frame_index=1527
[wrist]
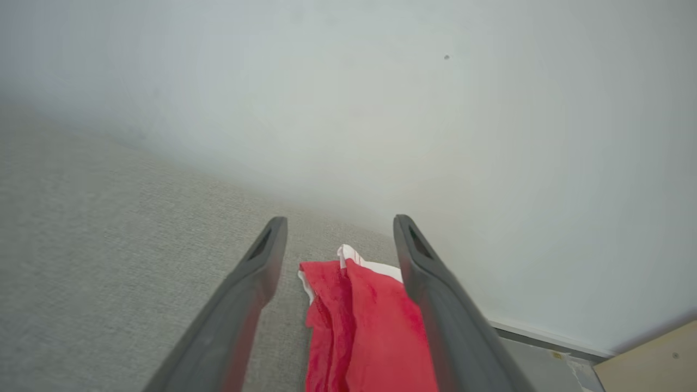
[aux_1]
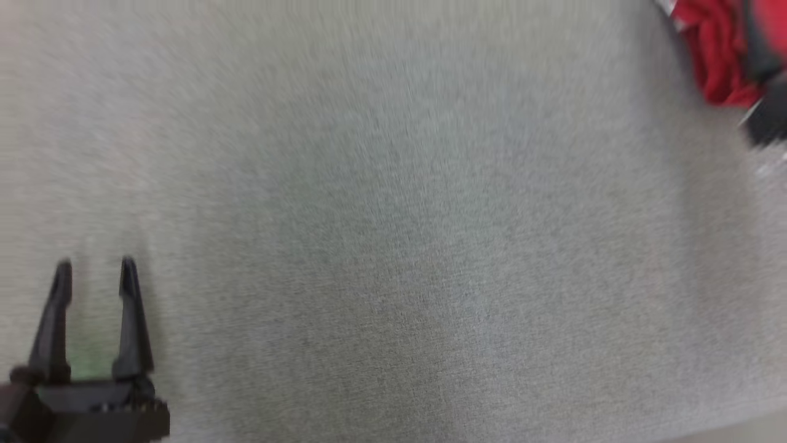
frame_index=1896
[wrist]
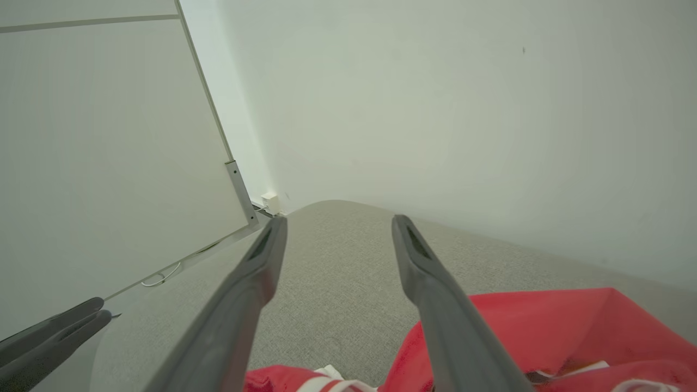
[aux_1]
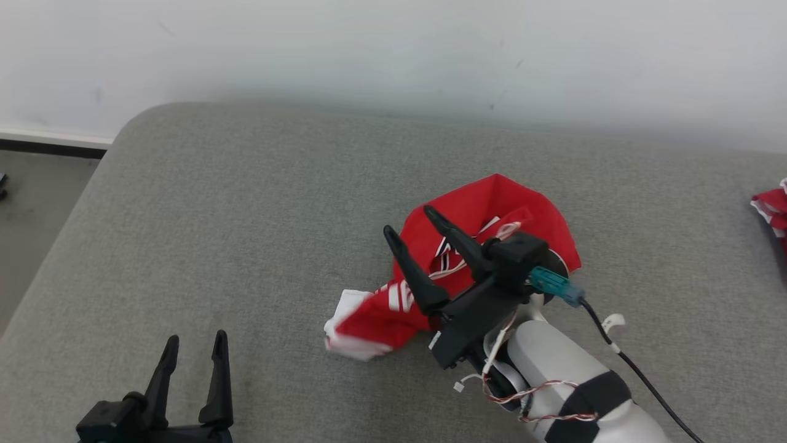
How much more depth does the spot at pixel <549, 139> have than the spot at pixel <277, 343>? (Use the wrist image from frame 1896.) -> 138 mm.
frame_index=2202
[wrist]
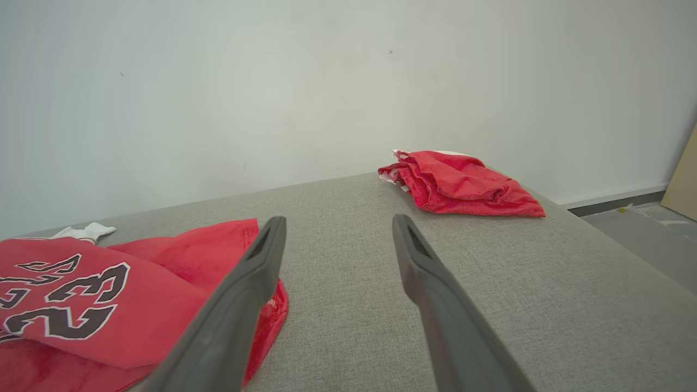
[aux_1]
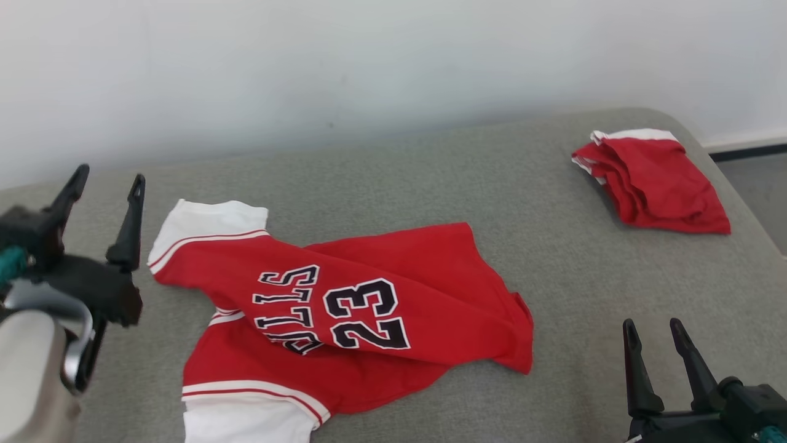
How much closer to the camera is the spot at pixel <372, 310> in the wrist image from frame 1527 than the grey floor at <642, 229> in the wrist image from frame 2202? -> 578 mm.
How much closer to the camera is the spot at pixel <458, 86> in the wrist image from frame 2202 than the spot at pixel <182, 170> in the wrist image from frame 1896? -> 344 mm.
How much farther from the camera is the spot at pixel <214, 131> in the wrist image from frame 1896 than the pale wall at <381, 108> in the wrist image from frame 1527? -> 633 mm.
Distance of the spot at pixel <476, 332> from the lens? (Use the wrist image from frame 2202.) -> 62 mm.
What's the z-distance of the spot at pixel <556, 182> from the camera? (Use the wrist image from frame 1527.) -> 425 mm.
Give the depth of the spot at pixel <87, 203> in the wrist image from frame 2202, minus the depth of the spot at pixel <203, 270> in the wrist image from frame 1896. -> 208 mm.
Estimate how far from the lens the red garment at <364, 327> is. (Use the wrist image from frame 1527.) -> 172 mm.
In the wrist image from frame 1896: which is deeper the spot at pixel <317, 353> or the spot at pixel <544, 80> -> The spot at pixel <544, 80>.
